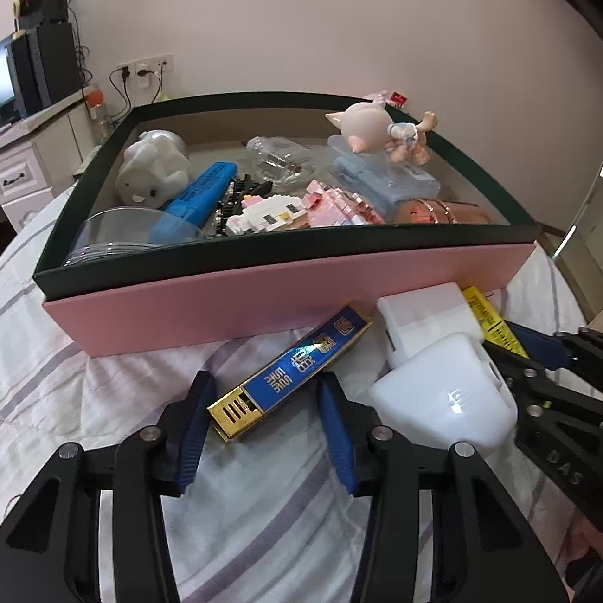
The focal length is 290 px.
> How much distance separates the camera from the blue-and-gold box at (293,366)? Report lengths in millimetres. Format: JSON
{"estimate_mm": 111}
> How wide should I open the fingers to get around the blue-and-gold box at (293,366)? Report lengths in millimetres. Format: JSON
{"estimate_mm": 15}
